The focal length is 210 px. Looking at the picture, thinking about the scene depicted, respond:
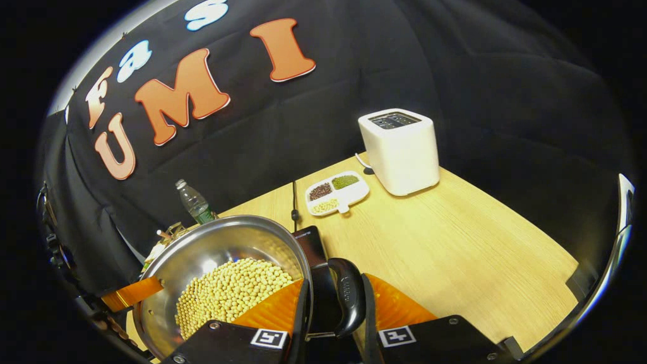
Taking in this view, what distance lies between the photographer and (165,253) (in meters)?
0.217

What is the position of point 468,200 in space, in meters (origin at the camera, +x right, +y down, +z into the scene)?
(0.273, 0.037, 0.308)

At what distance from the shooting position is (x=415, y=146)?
32.2 cm

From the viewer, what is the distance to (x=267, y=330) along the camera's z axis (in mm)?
64

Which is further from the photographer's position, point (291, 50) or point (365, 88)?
point (365, 88)

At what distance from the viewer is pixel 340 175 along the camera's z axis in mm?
567

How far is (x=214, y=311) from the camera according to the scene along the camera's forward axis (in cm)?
16.9

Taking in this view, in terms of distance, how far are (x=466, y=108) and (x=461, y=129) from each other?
106 mm

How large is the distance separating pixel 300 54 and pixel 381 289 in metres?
0.731

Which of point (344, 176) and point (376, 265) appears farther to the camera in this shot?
point (344, 176)

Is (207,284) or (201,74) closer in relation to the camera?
(207,284)

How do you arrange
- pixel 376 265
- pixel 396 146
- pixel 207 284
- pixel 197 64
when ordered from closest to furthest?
1. pixel 207 284
2. pixel 376 265
3. pixel 396 146
4. pixel 197 64

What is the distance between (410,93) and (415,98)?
0.031m

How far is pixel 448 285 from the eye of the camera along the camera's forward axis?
195 mm

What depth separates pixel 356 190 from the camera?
47.0 cm

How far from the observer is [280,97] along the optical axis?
612 mm

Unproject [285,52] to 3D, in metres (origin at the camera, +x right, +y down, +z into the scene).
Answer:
(-0.132, -0.496, 0.537)

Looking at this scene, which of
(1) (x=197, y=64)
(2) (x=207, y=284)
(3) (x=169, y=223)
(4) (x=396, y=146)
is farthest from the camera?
(3) (x=169, y=223)

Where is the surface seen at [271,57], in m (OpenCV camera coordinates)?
(-0.177, -0.476, 0.536)

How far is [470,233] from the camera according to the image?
0.248 meters

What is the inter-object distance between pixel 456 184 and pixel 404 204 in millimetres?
127

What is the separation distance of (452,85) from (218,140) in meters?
0.916

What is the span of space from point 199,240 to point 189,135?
54.4cm
